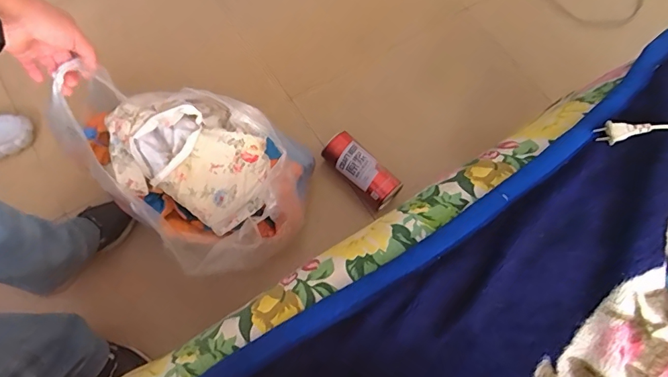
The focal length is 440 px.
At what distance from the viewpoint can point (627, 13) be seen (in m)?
1.047

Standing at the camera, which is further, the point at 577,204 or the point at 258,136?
the point at 258,136

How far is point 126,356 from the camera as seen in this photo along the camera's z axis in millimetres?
874

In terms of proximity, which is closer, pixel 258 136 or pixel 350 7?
pixel 258 136

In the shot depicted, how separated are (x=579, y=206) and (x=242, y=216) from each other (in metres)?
0.574

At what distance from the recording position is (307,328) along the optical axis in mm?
444

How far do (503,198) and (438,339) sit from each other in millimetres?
172

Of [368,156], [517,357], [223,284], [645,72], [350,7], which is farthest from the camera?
[350,7]

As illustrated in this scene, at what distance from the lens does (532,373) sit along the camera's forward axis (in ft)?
1.400

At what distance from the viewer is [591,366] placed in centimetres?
41.9

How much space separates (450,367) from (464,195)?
0.190 metres

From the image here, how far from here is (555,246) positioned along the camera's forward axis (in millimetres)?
457

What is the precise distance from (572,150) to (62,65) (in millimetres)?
630

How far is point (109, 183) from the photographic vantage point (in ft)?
2.382

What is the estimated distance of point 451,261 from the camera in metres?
0.455

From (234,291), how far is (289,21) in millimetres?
2051

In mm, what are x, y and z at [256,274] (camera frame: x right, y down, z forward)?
(-201, 221, 1124)

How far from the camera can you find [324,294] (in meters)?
0.470

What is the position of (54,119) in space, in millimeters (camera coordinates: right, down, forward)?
(-413, -101, 644)

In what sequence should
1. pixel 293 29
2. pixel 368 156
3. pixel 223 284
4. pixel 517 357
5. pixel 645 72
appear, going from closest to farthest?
1. pixel 517 357
2. pixel 645 72
3. pixel 368 156
4. pixel 223 284
5. pixel 293 29

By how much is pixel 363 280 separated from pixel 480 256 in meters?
0.124

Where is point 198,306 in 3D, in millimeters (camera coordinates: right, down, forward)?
(-336, 293, 1082)
